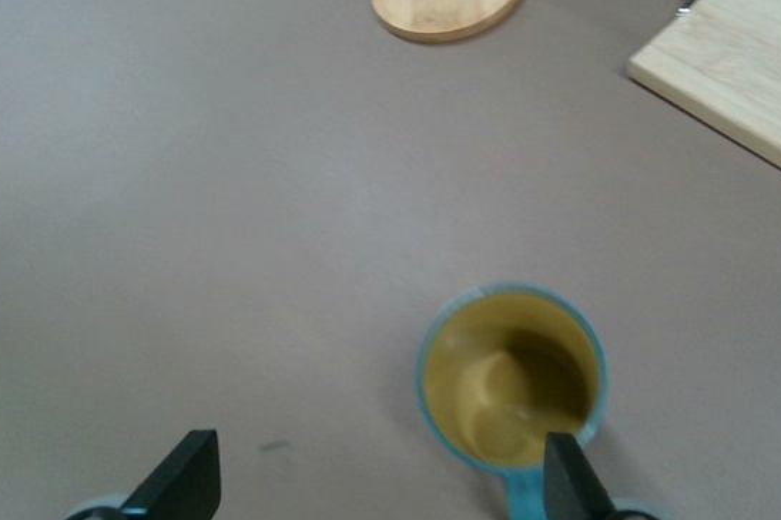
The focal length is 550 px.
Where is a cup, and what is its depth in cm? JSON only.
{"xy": [512, 373], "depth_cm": 33.0}
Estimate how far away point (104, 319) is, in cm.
41.5
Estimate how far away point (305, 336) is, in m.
0.373
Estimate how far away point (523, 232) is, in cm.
37.3
